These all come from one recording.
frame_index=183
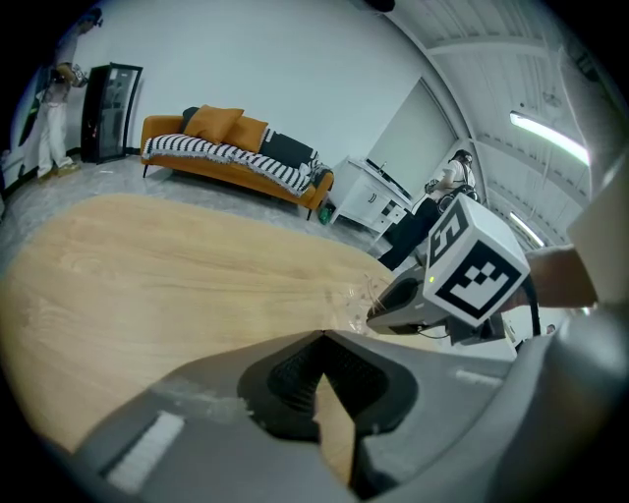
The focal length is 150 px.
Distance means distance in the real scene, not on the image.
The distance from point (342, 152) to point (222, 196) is 1.5 m.
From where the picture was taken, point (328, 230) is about 1.6 m away.
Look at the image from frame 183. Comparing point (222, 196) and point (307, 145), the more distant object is point (307, 145).
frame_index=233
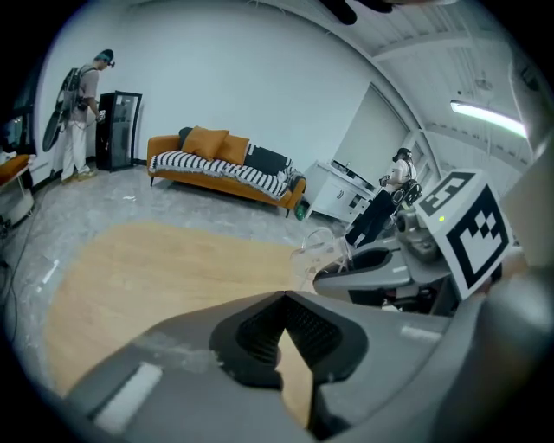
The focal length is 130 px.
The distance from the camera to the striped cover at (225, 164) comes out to 1.3 m.
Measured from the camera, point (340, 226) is 2.2 m away.
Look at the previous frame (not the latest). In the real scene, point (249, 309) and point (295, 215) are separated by 1.4 m, point to point.
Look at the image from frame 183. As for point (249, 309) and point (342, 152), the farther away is point (342, 152).
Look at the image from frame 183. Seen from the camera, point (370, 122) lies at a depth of 1.4 m.
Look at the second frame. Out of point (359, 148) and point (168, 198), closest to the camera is point (168, 198).
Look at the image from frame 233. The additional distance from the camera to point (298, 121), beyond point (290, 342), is 1.3 m.
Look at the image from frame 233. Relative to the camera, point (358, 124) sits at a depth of 1.7 m.
